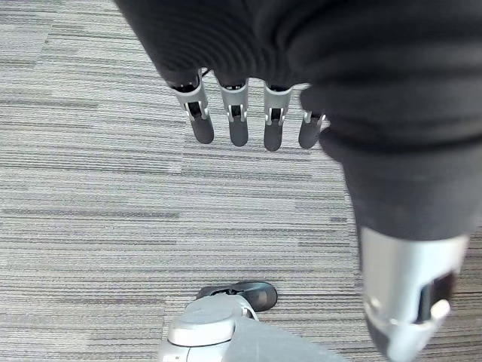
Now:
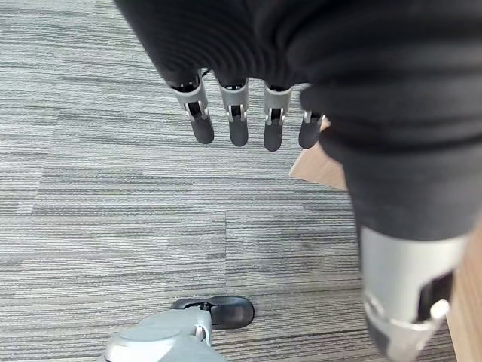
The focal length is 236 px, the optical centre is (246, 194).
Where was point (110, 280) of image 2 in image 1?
[252, 233]
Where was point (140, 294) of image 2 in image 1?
[279, 247]
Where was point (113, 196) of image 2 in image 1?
[244, 162]
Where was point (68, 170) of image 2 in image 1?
hidden
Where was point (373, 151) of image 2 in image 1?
on the gripper
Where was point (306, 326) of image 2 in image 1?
hidden
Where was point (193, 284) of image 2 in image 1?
[324, 241]
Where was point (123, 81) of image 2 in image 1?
hidden
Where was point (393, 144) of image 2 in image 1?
on the gripper
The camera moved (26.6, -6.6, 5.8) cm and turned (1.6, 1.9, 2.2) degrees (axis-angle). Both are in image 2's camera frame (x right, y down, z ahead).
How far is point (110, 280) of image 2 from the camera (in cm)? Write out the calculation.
Same point in image 1: (252, 233)
Lens distortion: small
Corrected for the turn = (252, 233) rotated by (-1.6, -1.9, -2.2) degrees = (246, 240)
Shift in x = 246 - 110 = 136 px
Pixels from centre = 246 - 246 = 0 px
Depth = (focal length * move right - pixels from centre * move ahead) / shift = (236 * 26.6 - 0 * 5.8) / 136 = (6277.6 - 0) / 136 = 6277.6 / 136 = 46.2 cm
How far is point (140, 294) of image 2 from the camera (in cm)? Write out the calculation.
Same point in image 1: (279, 247)
Lens distortion: small
Corrected for the turn = (279, 247) rotated by (-1.6, -1.9, -2.2) degrees = (273, 253)
Shift in x = 273 - 140 = 133 px
Pixels from centre = 273 - 246 = 27 px
Depth = (focal length * move right - pixels from centre * move ahead) / shift = (236 * 26.6 - 27 * 5.8) / 133 = (6277.6 - 156.6) / 133 = 6121 / 133 = 46.0 cm
